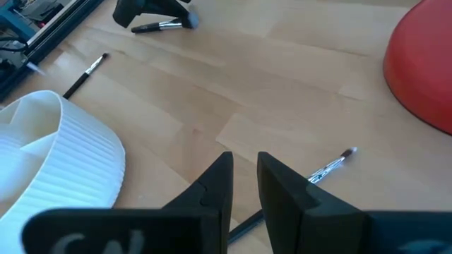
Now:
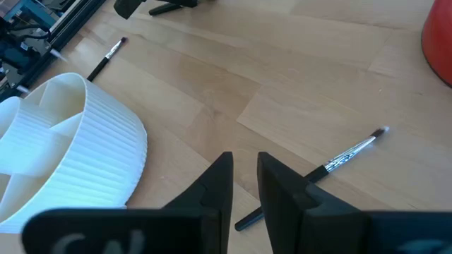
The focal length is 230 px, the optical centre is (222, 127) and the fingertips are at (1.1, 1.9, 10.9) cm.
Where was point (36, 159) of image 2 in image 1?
[4, 180]
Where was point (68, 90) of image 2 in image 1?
[43, 108]
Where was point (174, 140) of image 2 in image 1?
[152, 159]
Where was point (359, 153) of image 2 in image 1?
[330, 172]
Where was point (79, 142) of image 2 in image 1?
[55, 156]
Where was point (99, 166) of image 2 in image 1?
[76, 181]
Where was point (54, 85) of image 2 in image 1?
[28, 102]
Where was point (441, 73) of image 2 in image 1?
[400, 98]
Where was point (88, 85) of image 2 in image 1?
[64, 103]
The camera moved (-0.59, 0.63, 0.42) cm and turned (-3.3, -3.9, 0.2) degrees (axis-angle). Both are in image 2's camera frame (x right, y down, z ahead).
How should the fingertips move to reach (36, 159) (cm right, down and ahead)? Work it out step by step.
In image 1: (4, 180)
Lens distortion: small
Without the rotation = (4, 180) rotated by (3.3, 3.9, -0.2) degrees = (34, 164)
Shift in y = 164 - 159 = 5 px, too small to triangulate
Depth: about 20.0 cm
Right of the camera: about -16.4 cm
Down from the camera: about 2.9 cm
Offset = (right, down, depth) - fingertips = (-16.4, 2.9, 20.0) - (1.1, 1.9, 10.9) = (-17.5, 1.0, 9.1) cm
Between the fingers? no
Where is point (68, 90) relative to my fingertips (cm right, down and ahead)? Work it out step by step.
In image 1: (43, 108)
Lens distortion: small
Without the rotation = (43, 108) rotated by (3.3, 3.9, -0.2) degrees = (66, 96)
Shift in y = 96 - 90 = 6 px, too small to triangulate
Depth: about 25.3 cm
Right of the camera: about -17.1 cm
Down from the camera: about -4.1 cm
Offset = (right, down, depth) - fingertips = (-17.1, -4.1, 25.3) - (1.1, 1.9, 10.9) = (-18.2, -6.0, 14.4) cm
Between the fingers? no
